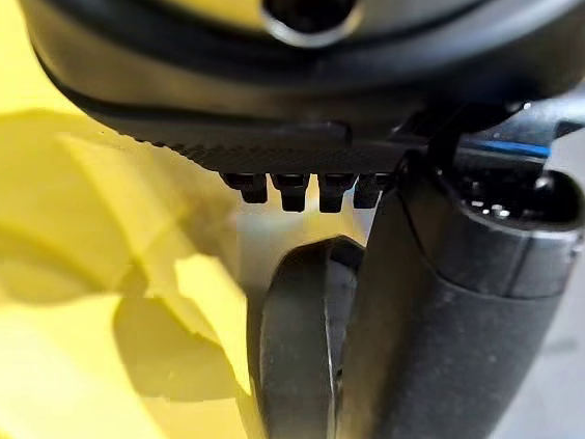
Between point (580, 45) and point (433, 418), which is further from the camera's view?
point (433, 418)

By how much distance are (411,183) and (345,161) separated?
1.8 centimetres

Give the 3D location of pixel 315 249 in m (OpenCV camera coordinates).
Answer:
(0.010, 0.013, 0.137)

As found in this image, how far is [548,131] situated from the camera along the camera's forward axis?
0.173 ft

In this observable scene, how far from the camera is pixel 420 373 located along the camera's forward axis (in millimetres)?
67

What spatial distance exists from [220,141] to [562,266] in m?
0.070

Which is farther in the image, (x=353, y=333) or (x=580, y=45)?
(x=353, y=333)

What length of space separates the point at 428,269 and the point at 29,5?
0.247 feet

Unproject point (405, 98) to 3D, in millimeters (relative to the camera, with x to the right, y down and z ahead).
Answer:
(19, -20, 51)

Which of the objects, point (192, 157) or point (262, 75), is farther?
point (192, 157)

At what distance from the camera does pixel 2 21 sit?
0.118 metres

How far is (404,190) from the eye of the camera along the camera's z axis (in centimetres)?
6.5

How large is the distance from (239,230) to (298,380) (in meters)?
0.074

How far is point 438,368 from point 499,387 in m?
0.014

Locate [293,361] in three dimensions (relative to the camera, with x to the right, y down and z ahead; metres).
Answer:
(0.000, 0.056, 0.122)

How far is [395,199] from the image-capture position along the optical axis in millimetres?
68

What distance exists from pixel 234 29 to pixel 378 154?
38 millimetres

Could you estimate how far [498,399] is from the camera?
6.6 cm

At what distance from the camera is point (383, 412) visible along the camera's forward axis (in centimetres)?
7.5

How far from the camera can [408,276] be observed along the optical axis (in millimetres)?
64

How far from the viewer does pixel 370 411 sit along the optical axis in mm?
79

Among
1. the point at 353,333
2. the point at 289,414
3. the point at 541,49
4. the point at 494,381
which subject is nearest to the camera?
the point at 541,49

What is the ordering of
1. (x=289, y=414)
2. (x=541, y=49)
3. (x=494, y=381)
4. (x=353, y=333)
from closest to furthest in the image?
1. (x=541, y=49)
2. (x=494, y=381)
3. (x=353, y=333)
4. (x=289, y=414)
